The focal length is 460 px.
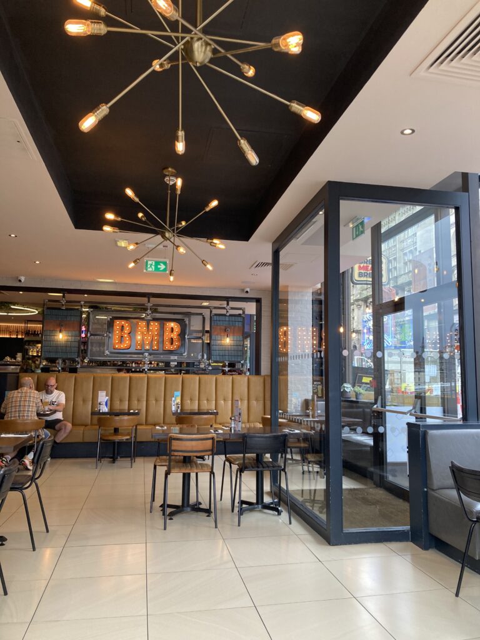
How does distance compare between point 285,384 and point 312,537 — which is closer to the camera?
point 312,537

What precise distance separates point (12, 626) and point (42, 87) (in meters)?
3.68

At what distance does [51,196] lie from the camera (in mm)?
4840

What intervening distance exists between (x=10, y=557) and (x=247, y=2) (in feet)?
13.8

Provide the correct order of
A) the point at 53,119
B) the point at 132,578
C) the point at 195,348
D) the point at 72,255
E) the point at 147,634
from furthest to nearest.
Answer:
the point at 195,348 > the point at 72,255 > the point at 53,119 > the point at 132,578 > the point at 147,634

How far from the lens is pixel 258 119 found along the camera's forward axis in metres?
3.97

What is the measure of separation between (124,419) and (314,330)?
3.49 metres

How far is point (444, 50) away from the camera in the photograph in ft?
8.35

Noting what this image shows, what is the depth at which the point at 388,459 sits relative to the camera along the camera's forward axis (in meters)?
5.05

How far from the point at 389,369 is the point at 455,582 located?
7.21 ft

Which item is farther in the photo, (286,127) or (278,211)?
(278,211)

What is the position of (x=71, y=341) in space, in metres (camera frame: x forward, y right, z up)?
(9.14, -3.37, -0.43)

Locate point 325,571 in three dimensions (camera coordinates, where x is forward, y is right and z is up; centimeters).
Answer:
(333, 63, -183)

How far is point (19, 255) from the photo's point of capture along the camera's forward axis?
745 centimetres

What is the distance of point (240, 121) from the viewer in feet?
13.2

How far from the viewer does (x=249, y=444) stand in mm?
4395

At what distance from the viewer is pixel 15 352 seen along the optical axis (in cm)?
1619

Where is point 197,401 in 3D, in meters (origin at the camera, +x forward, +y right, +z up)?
(8.72, -0.82, -1.56)

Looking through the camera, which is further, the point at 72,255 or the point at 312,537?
the point at 72,255

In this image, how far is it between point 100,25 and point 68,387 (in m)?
7.37

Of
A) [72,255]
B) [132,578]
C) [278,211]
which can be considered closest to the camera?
[132,578]

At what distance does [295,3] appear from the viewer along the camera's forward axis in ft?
9.06

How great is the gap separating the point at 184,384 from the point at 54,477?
3008 millimetres
